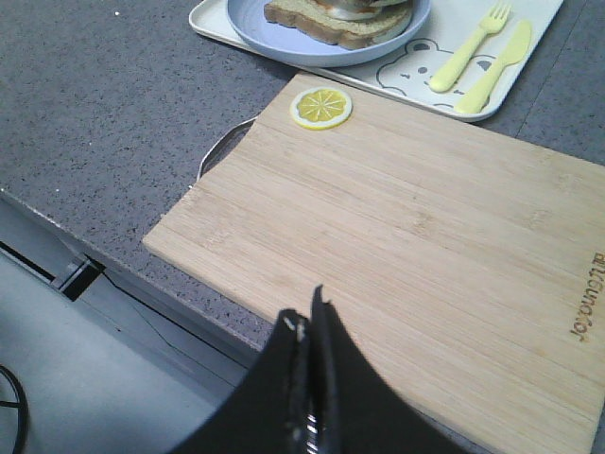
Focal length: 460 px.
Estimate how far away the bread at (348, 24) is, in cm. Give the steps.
True size: about 13.7 cm
Opposite edges: (282, 24), (407, 24)
Apparent size = 407 - 282 = 125 px
Depth = focal length * true size / apparent size = 460 * 13.7 / 125 = 50.4 cm
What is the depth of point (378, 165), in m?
0.395
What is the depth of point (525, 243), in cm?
33.7
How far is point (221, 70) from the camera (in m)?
0.513
